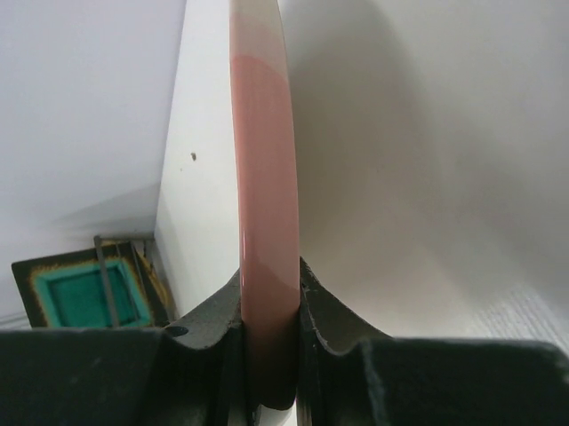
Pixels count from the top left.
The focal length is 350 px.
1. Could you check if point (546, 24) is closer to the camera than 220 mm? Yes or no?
yes
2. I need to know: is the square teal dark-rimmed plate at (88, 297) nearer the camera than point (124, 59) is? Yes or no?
no
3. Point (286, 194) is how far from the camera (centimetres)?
8.3 cm
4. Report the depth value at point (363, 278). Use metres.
0.189 m
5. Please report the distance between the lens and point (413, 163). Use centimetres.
14.8 cm
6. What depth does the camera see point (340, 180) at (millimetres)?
191 mm
